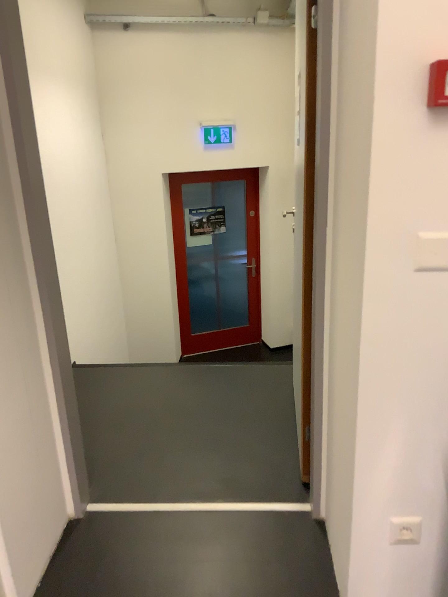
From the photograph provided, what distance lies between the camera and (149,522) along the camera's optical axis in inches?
74.7

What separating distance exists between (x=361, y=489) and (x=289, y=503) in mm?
725

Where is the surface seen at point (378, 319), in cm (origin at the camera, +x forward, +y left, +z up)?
(116, -36, -6)

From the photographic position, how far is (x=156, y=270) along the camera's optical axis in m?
4.93

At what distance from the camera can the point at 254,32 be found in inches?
185

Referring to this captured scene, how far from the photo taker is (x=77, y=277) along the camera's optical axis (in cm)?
382

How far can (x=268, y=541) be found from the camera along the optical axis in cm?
178

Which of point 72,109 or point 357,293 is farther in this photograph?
point 72,109

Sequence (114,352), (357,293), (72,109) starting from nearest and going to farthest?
(357,293) < (72,109) < (114,352)

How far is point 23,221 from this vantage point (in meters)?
1.55

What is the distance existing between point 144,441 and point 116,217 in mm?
2818

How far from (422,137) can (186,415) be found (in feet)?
6.45

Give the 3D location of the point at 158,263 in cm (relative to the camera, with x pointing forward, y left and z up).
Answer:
(491, 64, 28)

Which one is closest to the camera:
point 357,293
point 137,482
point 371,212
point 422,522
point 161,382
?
point 371,212

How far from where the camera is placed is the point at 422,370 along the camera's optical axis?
1.20 metres

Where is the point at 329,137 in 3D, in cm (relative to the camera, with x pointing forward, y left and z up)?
(148, -32, 46)

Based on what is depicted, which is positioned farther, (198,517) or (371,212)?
(198,517)

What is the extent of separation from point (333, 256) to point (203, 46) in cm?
376

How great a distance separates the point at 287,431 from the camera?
2449mm

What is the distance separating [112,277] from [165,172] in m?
1.14

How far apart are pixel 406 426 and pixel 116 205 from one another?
3.94m

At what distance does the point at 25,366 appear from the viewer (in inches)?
62.8

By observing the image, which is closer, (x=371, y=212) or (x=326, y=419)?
(x=371, y=212)
